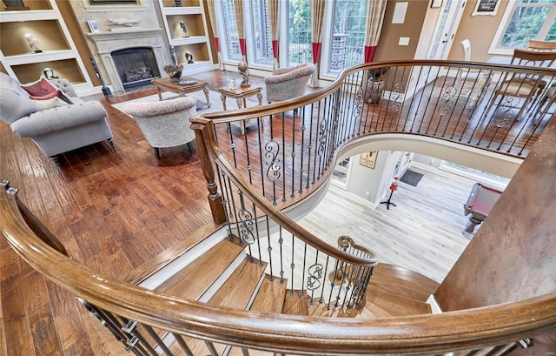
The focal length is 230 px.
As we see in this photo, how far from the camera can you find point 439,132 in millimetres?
3502

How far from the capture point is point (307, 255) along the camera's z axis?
497cm

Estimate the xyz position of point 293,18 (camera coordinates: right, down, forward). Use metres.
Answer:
(0.37, -3.84, 5.57)

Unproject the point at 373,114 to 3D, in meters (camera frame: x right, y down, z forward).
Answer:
(1.72, -1.13, 4.12)

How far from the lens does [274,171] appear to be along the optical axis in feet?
6.52

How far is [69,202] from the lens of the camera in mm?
2316

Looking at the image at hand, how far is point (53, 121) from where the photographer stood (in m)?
2.55

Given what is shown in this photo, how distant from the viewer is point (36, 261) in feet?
2.09

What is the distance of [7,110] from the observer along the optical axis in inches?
98.8

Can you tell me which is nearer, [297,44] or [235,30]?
[297,44]

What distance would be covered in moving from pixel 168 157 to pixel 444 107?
447 cm

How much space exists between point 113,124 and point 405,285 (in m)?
5.39

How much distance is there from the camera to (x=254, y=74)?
706cm

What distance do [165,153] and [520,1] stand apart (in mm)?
7633

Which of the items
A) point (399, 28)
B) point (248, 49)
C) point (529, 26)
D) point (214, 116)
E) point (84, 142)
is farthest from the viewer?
point (248, 49)

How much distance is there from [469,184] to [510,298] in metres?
7.46

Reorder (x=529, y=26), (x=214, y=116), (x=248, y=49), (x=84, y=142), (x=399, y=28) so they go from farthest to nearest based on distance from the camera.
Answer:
(x=248, y=49), (x=529, y=26), (x=399, y=28), (x=84, y=142), (x=214, y=116)

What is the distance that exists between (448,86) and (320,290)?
17.3 feet

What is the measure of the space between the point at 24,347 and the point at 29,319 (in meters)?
0.18

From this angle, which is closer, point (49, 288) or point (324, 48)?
point (49, 288)

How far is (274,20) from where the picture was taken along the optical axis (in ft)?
18.2

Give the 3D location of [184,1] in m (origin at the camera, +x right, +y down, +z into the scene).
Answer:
(-2.75, -5.20, 6.80)

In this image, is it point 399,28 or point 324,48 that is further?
point 324,48
